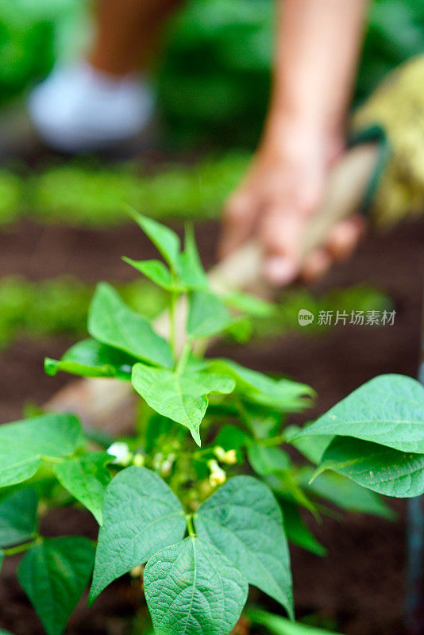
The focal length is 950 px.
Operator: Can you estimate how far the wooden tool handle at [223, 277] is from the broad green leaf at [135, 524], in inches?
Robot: 13.1in or so.
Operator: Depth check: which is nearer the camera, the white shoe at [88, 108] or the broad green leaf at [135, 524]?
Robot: The broad green leaf is closer to the camera.
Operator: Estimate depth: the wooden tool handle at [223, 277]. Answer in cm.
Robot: Looks like 79.9cm.
